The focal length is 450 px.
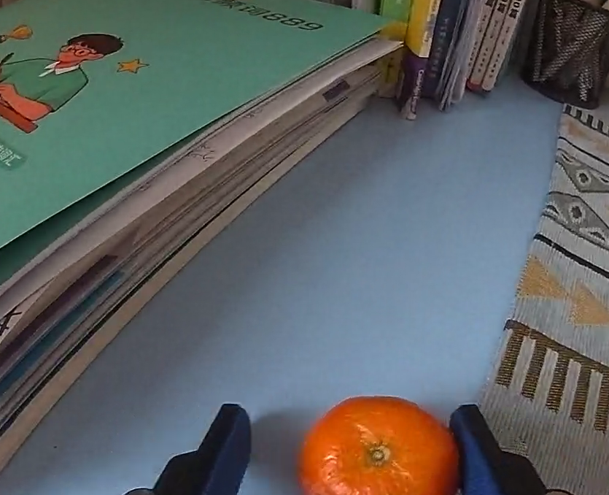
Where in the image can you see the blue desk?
(351,264)

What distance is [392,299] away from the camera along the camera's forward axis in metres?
0.159

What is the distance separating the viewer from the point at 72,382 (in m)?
0.127

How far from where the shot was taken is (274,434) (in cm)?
12.0

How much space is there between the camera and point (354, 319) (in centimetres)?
15.1

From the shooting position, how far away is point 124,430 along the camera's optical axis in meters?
0.118

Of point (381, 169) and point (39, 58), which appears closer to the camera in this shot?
point (39, 58)

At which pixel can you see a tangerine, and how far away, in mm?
[377,472], 87 mm

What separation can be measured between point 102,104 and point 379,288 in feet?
0.398

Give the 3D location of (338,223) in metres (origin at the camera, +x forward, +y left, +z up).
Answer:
(0.188, -0.014, 0.010)

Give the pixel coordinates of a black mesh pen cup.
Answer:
[574,34]

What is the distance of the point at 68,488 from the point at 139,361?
4.8 centimetres

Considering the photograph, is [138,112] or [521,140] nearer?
[138,112]

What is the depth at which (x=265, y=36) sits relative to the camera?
196 millimetres

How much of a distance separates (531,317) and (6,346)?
176mm

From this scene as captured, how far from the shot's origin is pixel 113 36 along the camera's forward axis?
0.180m

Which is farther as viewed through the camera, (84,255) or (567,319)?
(567,319)

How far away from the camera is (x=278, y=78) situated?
0.169 metres

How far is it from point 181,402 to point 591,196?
240 millimetres

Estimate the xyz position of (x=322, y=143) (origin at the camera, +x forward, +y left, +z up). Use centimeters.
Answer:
(23.4, -0.9, 5.5)
